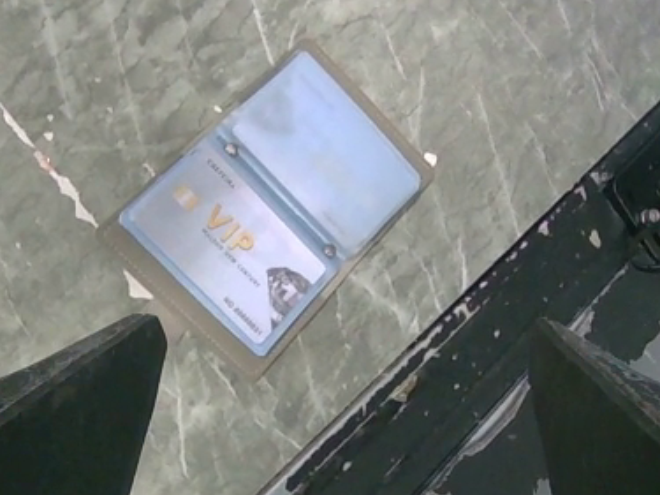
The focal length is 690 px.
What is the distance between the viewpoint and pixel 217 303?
333mm

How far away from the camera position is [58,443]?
10.7 cm

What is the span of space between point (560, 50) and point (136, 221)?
0.985 ft

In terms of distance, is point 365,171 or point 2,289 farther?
point 365,171

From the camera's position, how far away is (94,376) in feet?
0.39

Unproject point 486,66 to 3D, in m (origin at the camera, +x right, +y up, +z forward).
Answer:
(0.098, 0.114, 0.427)

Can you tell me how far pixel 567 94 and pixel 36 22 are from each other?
0.32 m

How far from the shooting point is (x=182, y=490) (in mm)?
326

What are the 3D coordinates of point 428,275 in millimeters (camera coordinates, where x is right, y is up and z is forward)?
(56, -16, 391)

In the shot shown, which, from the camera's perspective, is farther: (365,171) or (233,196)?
(365,171)

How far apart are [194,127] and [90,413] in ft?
0.82

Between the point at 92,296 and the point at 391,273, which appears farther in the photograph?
the point at 391,273

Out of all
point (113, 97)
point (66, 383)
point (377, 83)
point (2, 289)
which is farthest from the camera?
point (377, 83)

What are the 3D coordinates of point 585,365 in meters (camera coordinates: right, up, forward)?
(0.045, -0.021, 0.119)

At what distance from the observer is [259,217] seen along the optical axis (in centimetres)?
34.8

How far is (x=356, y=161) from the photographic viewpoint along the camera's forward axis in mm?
368

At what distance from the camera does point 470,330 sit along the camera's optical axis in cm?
39.6

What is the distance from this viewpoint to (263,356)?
343 millimetres

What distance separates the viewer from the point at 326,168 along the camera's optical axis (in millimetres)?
362

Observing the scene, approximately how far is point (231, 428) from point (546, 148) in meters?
0.26

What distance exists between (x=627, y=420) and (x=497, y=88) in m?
0.36

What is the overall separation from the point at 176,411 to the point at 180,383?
13 millimetres

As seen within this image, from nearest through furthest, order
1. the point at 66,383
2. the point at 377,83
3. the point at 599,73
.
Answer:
the point at 66,383
the point at 377,83
the point at 599,73
